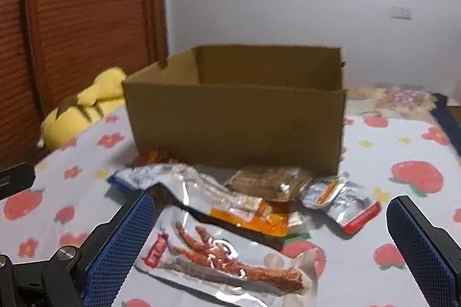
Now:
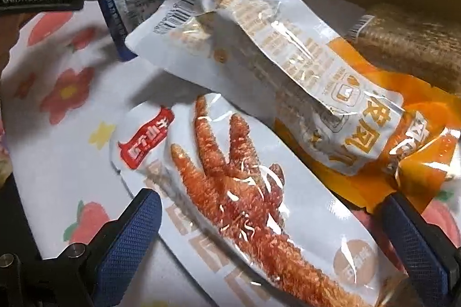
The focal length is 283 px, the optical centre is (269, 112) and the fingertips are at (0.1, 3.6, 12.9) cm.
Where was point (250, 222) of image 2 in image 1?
[224, 262]
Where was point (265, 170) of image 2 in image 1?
[220, 241]
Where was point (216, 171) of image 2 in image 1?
[201, 249]
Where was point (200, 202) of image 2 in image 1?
[200, 262]
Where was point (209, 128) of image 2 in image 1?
[187, 234]
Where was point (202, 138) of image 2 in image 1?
[187, 239]
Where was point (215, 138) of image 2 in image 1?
[193, 237]
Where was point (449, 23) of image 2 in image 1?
[279, 167]
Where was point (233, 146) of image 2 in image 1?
[202, 237]
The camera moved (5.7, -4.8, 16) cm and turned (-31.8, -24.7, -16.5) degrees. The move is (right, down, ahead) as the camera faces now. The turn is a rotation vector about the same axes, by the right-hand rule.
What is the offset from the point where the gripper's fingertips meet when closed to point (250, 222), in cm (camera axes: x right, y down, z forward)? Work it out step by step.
Same point in image 1: (224, 262)
Lens distortion: too large to triangulate
Depth by eye: about 10.4 cm
Right of the camera: about -0.7 cm
Down from the camera: about 4.3 cm
Offset = (right, down, depth) - fingertips = (-0.7, 4.3, 10.4) - (0.1, 3.6, 12.9) = (-0.8, 0.7, -2.5) cm
Would closing now pinch that exact spot? maybe
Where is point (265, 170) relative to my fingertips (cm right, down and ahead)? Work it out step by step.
Same point in image 1: (220, 241)
Lens distortion: too large to triangulate
Depth by eye: about 11.5 cm
Right of the camera = (x - centre x) * depth / focal length = (265 - 269) * 11.5 / 283 = -0.2 cm
Down from the camera = (y - centre y) * depth / focal length = (170 - 112) * 11.5 / 283 = 2.4 cm
Offset = (right, down, depth) - fingertips = (-0.2, 2.4, 11.5) - (0.1, 3.6, 12.9) = (-0.3, -1.2, -1.4) cm
Would closing now pinch that exact spot? maybe
